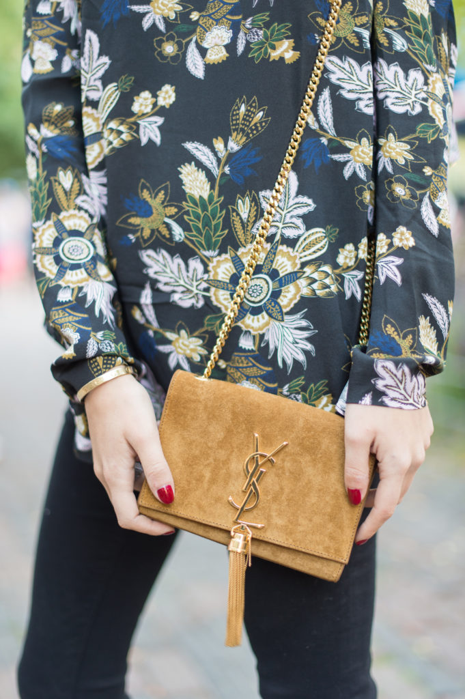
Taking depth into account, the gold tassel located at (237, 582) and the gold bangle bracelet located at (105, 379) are 24 centimetres apart.
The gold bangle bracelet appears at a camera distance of 96 centimetres.
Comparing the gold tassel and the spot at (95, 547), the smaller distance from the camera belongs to the gold tassel.
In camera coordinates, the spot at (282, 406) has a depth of 95 centimetres.
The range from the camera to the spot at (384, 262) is 94 centimetres.
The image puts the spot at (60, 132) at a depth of 106 centimetres.
